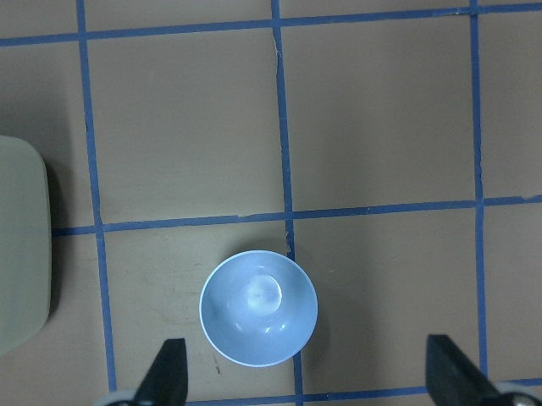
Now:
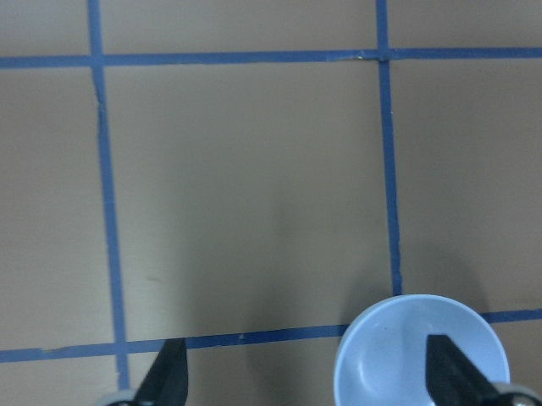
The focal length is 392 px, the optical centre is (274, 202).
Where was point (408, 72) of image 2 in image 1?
[493, 23]
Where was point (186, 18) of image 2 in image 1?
out of view
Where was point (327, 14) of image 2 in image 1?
out of view
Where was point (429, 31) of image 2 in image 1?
out of view
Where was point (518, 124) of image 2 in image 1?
out of view
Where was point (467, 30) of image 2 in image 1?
out of view
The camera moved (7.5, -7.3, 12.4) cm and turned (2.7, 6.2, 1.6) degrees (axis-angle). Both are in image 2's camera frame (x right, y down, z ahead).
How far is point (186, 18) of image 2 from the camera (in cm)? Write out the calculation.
In image 1: out of view, so can't triangulate
Depth by eye ~ 37.0 cm
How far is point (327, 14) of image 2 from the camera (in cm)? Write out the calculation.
In image 1: out of view, so can't triangulate
Depth by eye ~ 37.7 cm
